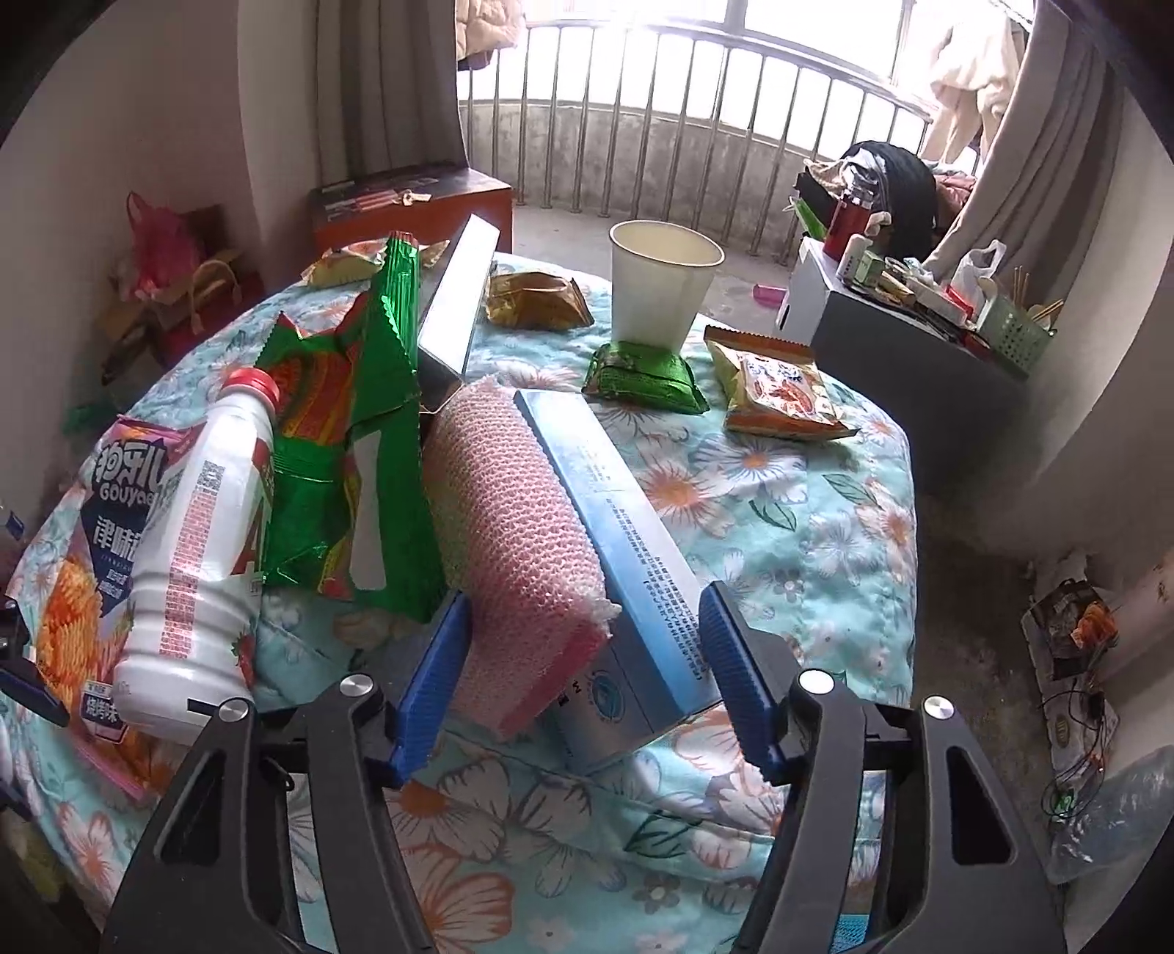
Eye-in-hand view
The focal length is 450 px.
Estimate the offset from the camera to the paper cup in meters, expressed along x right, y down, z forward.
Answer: (0.050, -0.119, 0.262)
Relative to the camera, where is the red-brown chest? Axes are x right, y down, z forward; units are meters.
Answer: (-0.345, -0.567, 0.750)
